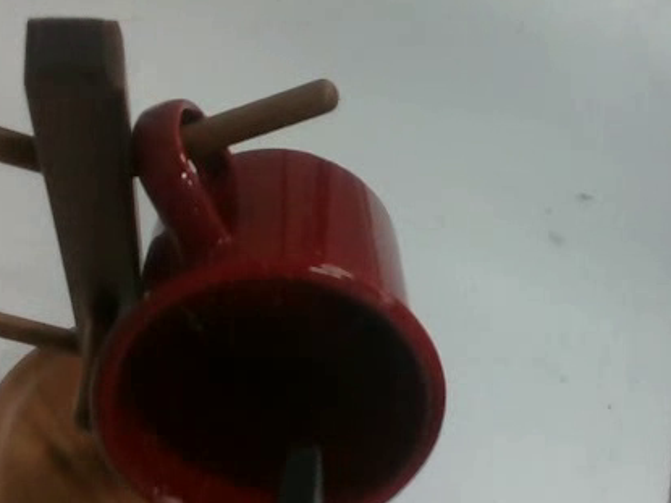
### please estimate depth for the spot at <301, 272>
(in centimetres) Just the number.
25.8

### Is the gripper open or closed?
It's not possible to tell, because only a dark tip shows at the bottom edge of the picture.

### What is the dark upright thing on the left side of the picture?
It is a wooden post with pegs sticking out of it.

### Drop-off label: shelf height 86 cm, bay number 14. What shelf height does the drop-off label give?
The label gives a shelf height of 86 cm.

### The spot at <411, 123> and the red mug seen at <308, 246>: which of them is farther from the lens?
spot at <411, 123>

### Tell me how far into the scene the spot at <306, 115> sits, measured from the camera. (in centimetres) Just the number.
26.2

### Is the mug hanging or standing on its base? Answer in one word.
Hanging

